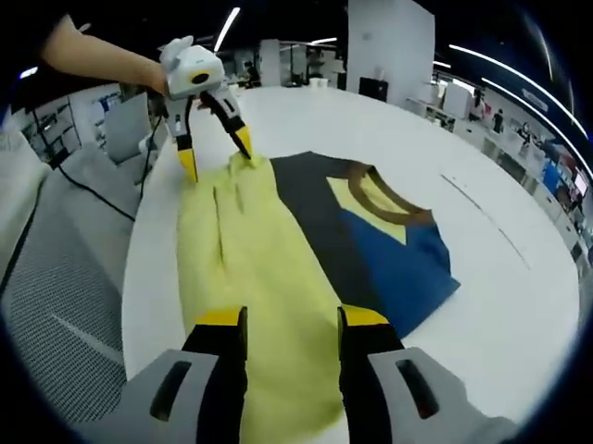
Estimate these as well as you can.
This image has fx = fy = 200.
What is the distance between the camera and the point at x=252, y=104 (centimetres)?
76.1 cm
What's the distance to the point at x=435, y=129 from the camera position (centimetres)?
62.5 cm
How far is the point at x=219, y=241 from where the picture was taken (centimetres)?
19.2 cm
